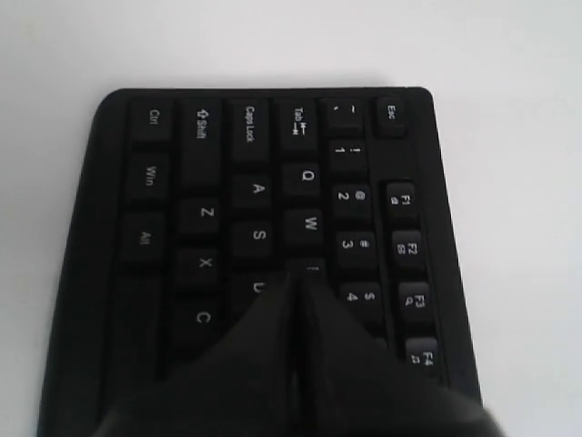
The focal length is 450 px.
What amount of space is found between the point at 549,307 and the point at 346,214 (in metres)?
0.09

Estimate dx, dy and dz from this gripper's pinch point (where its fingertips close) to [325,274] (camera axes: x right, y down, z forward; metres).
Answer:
(0.011, -0.007, 0.040)

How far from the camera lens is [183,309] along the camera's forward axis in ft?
0.50

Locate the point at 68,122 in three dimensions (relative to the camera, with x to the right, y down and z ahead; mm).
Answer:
(-95, -33, 193)

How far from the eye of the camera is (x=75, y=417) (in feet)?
0.47

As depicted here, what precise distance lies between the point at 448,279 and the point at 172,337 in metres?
0.10

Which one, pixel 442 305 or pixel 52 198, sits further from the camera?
pixel 52 198

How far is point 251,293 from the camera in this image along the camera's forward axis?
0.16 meters

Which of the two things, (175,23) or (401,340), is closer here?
(401,340)

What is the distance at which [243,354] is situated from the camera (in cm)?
7.3

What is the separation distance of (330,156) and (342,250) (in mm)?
38

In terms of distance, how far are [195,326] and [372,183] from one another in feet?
0.28

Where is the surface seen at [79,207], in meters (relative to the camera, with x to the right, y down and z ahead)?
(-0.079, 0.003, 0.169)

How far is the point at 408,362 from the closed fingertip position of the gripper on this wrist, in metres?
0.05

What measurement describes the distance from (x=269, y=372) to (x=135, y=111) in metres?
0.14

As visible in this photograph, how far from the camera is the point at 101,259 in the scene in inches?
6.32

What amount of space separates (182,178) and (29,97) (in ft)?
0.28

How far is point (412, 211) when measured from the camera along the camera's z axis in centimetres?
16.9

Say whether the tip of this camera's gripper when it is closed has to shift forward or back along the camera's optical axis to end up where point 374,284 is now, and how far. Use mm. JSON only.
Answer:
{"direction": "forward", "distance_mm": 39}

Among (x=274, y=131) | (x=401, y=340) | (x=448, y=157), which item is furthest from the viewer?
(x=448, y=157)

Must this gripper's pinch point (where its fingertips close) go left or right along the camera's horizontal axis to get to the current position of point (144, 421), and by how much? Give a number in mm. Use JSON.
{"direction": "left", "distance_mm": 18}

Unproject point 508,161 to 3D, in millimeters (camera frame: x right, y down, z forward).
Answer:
(98, -17, 203)

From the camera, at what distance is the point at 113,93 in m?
0.18

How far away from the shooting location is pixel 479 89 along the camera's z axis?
21.5cm

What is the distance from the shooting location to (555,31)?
0.754 feet

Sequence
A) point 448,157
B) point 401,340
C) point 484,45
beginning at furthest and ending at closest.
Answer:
point 484,45
point 448,157
point 401,340
